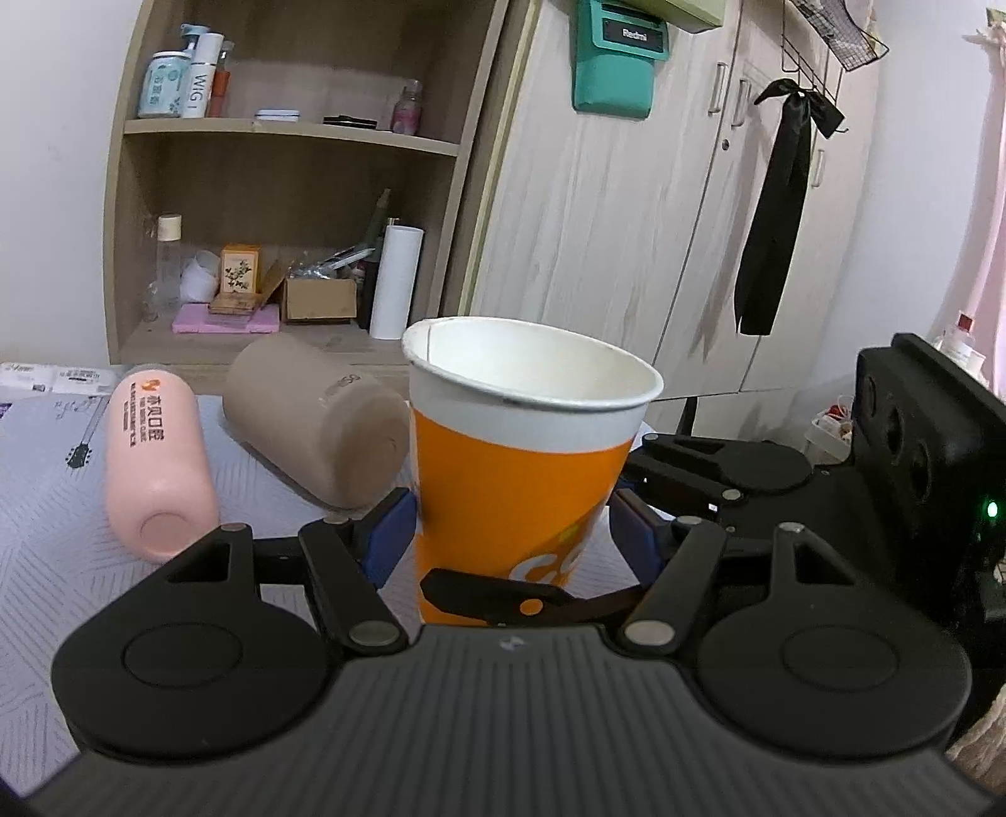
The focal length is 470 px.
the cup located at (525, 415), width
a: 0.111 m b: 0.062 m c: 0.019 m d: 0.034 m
b
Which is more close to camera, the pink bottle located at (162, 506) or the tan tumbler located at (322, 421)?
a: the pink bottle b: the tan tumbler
a
